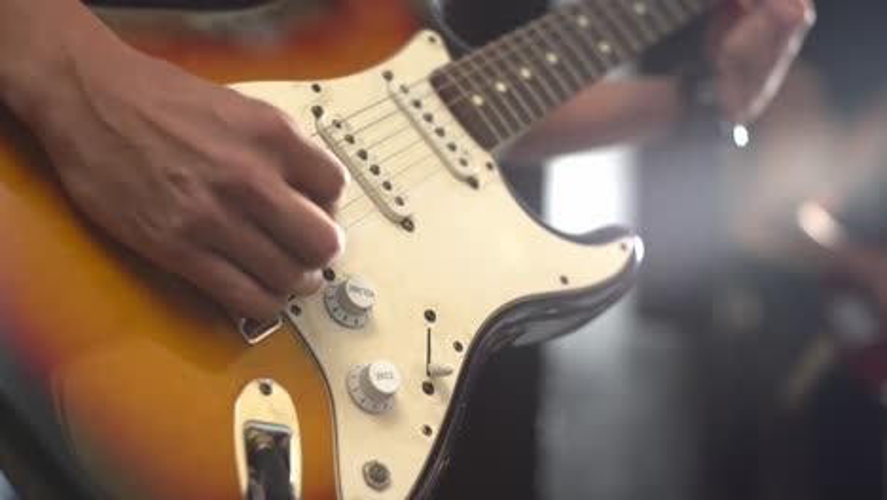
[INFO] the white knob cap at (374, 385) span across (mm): 25
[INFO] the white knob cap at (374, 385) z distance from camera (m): 0.74
